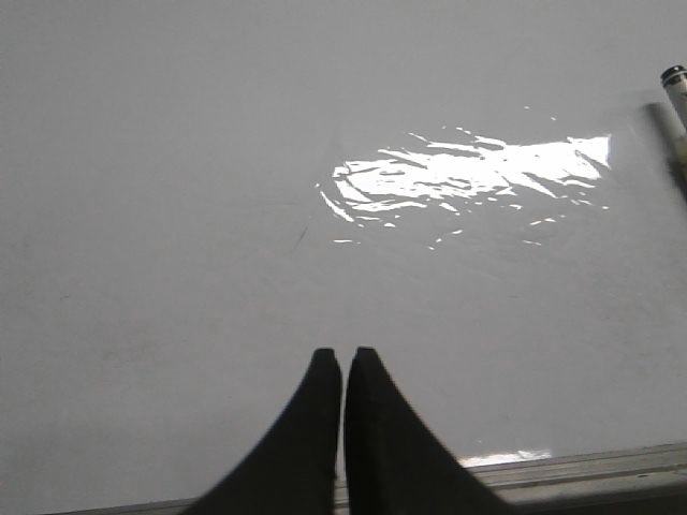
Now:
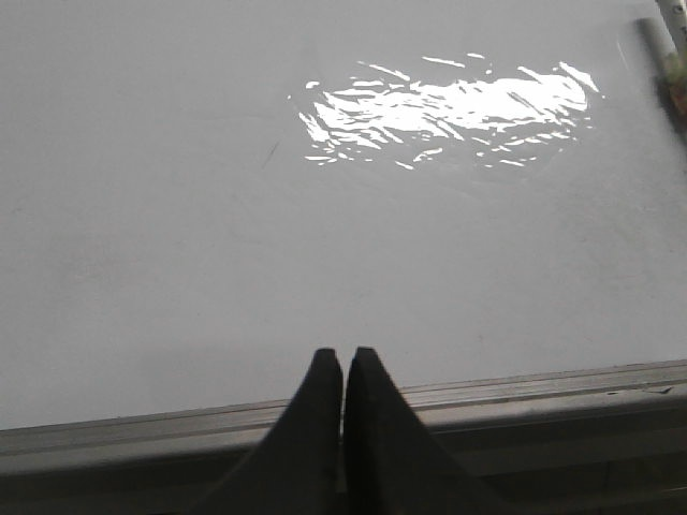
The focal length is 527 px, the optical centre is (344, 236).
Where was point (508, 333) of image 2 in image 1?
[535, 414]
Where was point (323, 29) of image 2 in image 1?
[349, 121]
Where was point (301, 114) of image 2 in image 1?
[327, 200]
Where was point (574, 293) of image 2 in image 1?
[600, 373]
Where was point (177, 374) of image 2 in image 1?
[211, 456]
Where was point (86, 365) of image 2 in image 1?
[126, 446]
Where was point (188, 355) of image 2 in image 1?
[222, 436]
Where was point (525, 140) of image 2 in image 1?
[543, 220]
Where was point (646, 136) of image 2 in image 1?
[663, 215]
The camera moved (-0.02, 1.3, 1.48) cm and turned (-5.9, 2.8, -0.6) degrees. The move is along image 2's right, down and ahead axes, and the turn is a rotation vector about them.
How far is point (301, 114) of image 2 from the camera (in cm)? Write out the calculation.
Same point in image 1: (327, 200)
Lens distortion: small
Corrected for the turn = (327, 200) rotated by (5.9, -2.8, 0.6) degrees = (301, 144)
Disparity in y = 144 - 114 = 30 px
Pixels from centre = 144 - 236 = -92 px
Depth = (focal length * move down - pixels from centre * move ahead) / disparity = (527 * 1.3 - (-92) * 1.48) / 30 = (685.1 - (-136.16)) / 30 = 821.26 / 30 = 27.4 cm
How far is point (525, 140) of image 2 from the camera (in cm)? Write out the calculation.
Same point in image 1: (543, 220)
Lens distortion: small
Corrected for the turn = (543, 220) rotated by (5.9, -2.8, 0.6) degrees = (516, 168)
Disparity in y = 168 - 140 = 28 px
Pixels from centre = 168 - 236 = -68 px
Depth = (focal length * move down - pixels from centre * move ahead) / disparity = (527 * 1.3 - (-68) * 1.48) / 28 = (685.1 - (-100.64)) / 28 = 785.74 / 28 = 28.1 cm
